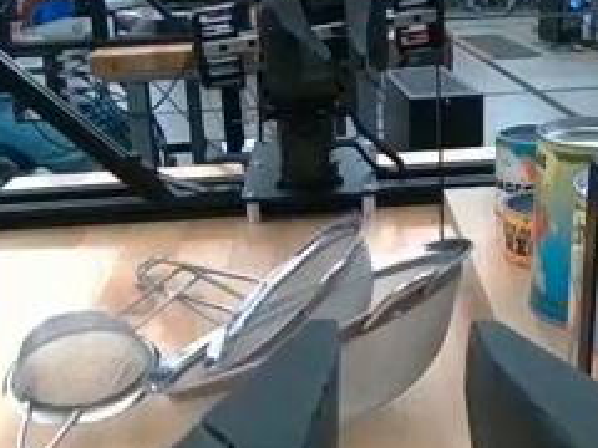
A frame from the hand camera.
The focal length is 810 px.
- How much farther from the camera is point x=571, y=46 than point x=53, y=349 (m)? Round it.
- 4.07 m
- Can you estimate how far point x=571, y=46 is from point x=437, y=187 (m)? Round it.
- 4.14 m
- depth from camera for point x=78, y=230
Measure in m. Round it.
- 0.76 m
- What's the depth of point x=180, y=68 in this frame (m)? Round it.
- 1.88 m
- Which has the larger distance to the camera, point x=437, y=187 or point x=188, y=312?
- point x=437, y=187
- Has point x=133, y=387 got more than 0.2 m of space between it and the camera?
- yes
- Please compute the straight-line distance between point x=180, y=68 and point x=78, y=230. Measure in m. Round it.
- 1.18 m
